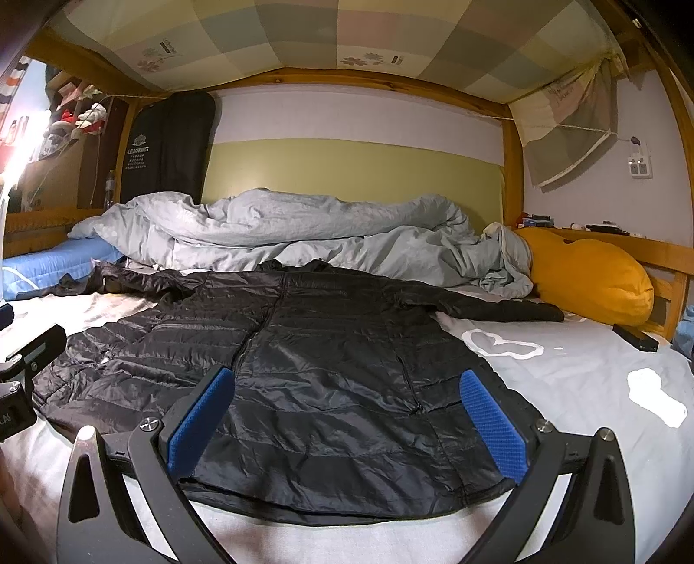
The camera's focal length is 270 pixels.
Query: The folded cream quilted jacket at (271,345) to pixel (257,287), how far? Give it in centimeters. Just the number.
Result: Folded cream quilted jacket not found
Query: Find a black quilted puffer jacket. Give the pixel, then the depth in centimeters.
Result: (330,360), 26.9 cm
